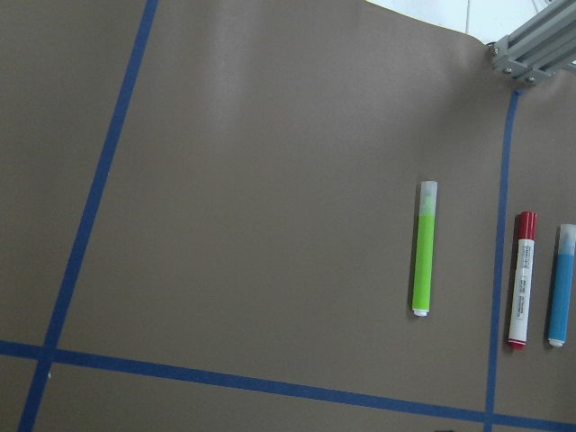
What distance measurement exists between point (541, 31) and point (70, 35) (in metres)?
0.44

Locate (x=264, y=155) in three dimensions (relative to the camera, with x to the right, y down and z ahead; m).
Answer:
(-0.022, -0.058, 0.389)

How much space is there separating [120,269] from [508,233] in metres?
0.39

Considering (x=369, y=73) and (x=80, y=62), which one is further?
(x=369, y=73)

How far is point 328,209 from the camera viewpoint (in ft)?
1.30

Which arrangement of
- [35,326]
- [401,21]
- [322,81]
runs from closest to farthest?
[35,326], [322,81], [401,21]

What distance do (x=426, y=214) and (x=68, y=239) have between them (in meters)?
0.33

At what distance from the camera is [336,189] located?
1.322 ft

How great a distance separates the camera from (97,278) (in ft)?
1.10

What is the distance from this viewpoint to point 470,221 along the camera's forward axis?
17.25 inches

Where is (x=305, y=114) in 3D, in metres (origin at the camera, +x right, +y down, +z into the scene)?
(0.017, -0.101, 0.408)

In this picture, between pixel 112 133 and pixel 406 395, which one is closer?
pixel 112 133

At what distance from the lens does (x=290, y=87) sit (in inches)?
16.07

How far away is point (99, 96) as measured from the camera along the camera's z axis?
35.8 centimetres

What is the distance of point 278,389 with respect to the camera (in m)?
0.36

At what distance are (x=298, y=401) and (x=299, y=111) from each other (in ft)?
0.88

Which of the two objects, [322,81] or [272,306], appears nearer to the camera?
[272,306]

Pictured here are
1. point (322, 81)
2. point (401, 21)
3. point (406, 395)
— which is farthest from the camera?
point (401, 21)

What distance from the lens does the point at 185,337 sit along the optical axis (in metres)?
0.34

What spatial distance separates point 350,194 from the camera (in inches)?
16.00

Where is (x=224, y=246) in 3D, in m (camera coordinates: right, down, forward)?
(-0.056, 0.025, 0.366)

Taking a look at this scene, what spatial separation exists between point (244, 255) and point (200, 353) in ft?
0.29

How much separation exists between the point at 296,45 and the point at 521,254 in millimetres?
317
